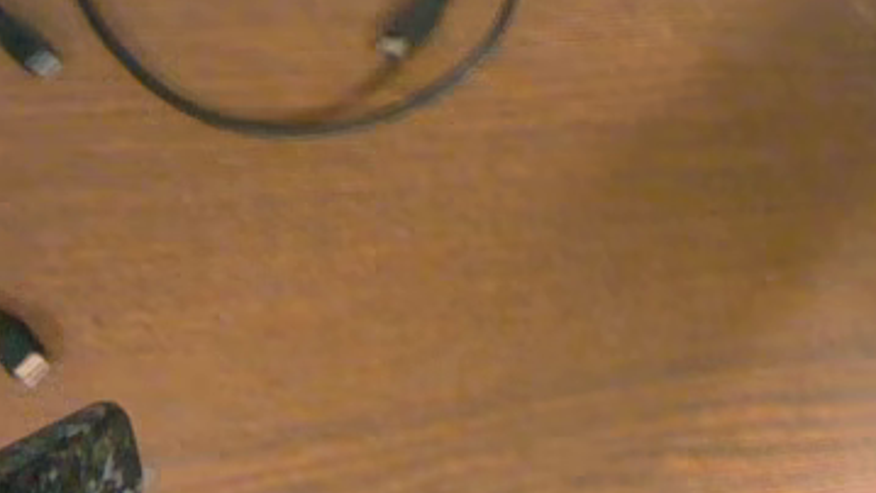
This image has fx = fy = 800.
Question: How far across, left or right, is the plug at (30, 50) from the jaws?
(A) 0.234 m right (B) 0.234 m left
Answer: (B)

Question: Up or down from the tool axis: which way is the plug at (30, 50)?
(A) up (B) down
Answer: (B)

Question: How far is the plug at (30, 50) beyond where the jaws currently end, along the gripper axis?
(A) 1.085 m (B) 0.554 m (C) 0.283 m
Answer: (C)

